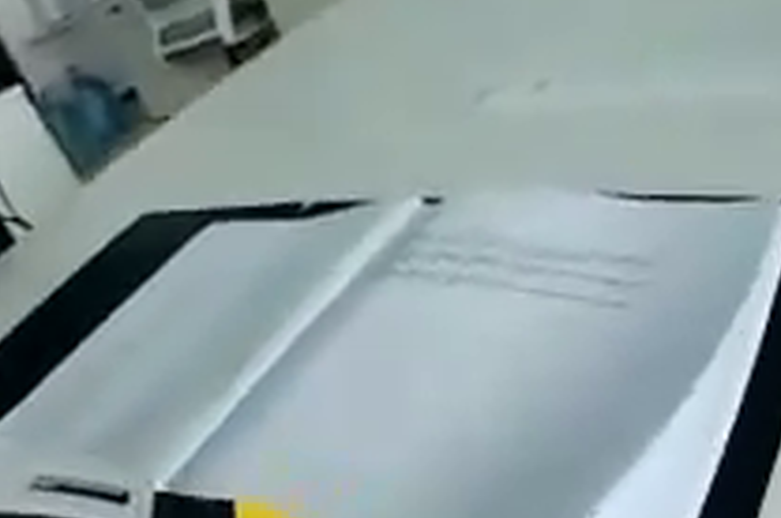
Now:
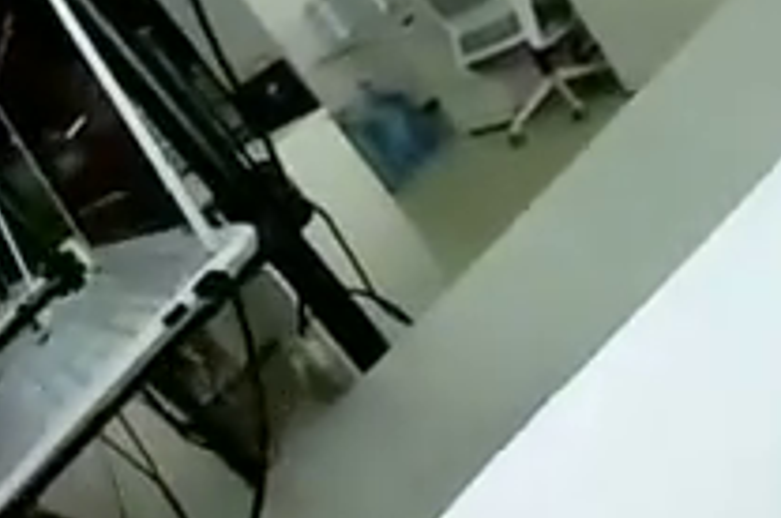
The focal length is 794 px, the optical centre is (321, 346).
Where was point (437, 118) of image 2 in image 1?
[134, 104]
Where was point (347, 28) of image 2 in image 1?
[60, 11]
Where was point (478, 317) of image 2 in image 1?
[69, 218]
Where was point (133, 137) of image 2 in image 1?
out of view
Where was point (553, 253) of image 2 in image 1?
[125, 179]
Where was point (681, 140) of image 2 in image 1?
[229, 109]
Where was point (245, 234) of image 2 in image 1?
out of view
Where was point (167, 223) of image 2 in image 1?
out of view
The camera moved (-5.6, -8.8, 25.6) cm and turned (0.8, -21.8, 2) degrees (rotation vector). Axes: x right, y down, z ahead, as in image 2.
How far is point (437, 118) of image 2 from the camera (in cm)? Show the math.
Match in image 1: (134, 104)
Lens distortion: too large to triangulate
Depth ~ 394.1 cm
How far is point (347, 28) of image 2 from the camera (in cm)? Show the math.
Match in image 1: (60, 11)
Lens distortion: too large to triangulate
Depth ~ 382.1 cm
